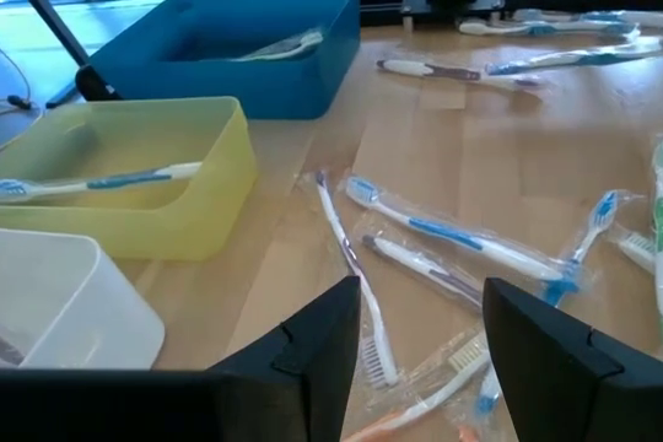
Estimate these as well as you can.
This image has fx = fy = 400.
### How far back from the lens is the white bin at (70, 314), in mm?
189

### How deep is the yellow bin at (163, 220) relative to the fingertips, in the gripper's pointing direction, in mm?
148

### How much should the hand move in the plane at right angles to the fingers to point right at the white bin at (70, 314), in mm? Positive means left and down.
+161, +50

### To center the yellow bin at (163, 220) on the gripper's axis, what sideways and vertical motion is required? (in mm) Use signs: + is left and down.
+156, +31

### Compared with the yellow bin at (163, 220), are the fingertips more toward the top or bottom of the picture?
bottom

